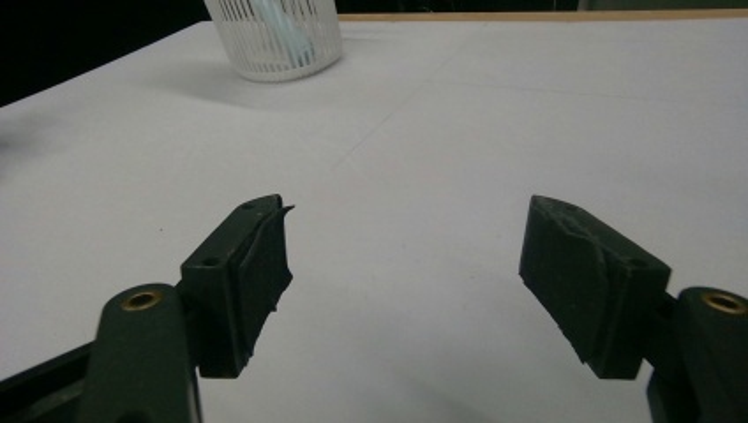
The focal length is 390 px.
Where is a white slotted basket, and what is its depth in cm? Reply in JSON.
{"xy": [279, 34], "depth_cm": 34.5}
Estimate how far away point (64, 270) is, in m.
0.22
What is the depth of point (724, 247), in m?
0.16
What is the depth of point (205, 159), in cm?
28.6
